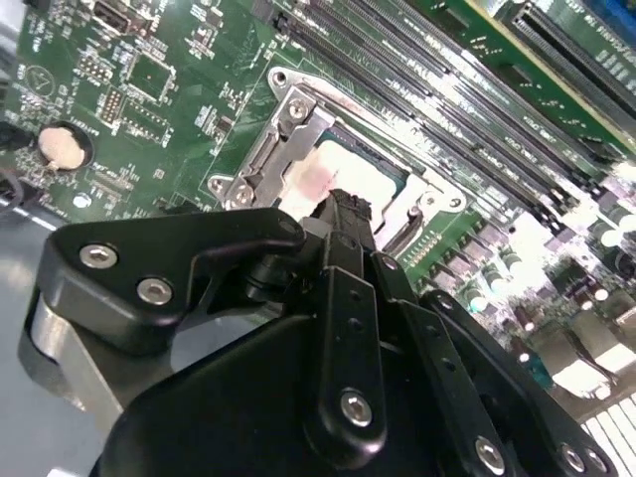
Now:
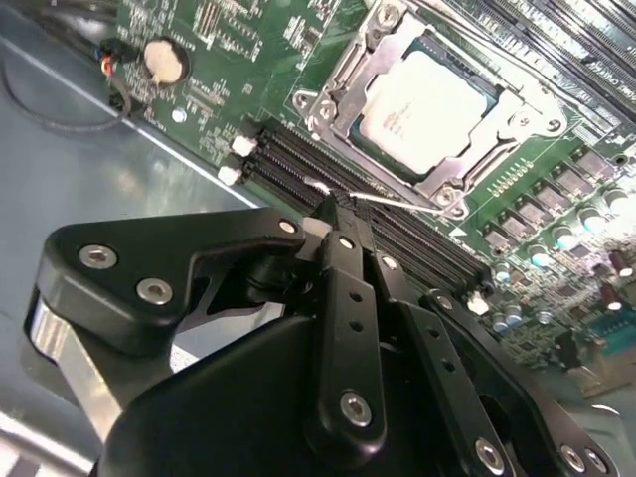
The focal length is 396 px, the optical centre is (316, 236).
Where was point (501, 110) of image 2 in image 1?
[409, 191]
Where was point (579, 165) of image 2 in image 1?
[480, 236]
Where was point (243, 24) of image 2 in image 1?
[152, 112]
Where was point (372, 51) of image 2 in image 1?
[285, 139]
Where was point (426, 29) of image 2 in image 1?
[336, 121]
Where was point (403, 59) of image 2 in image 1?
[316, 147]
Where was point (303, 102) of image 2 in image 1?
[219, 186]
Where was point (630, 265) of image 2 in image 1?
[531, 319]
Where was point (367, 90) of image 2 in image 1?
[282, 176]
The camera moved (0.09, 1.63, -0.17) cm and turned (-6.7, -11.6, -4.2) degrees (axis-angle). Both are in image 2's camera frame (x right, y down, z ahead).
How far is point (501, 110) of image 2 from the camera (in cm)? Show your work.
Match in image 1: (409, 191)
Lens distortion: small
With the camera's turn undone = (409, 191) rotated by (6.7, 11.6, 4.2) degrees = (507, 149)
Disparity in y = 149 − 110 = 39 px
Pixels from centre = 149 − 236 = -87 px
Depth = (focal length × move down − pixels from centre × move ahead) / disparity = (396 × 1.63 − (-87) × (-0.17)) / 39 = (645.48 − 14.79) / 39 = 630.69 / 39 = 16.2 cm
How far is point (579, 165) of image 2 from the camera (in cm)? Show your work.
Match in image 1: (480, 236)
Lens distortion: small
With the camera's turn undone = (480, 236) rotated by (6.7, 11.6, 4.2) degrees = (587, 203)
Disparity in y = 203 − 165 = 38 px
Pixels from centre = 203 − 236 = -33 px
Depth = (focal length × move down − pixels from centre × move ahead) / disparity = (396 × 1.63 − (-33) × (-0.17)) / 38 = (645.48 − 5.61) / 38 = 639.87 / 38 = 16.8 cm
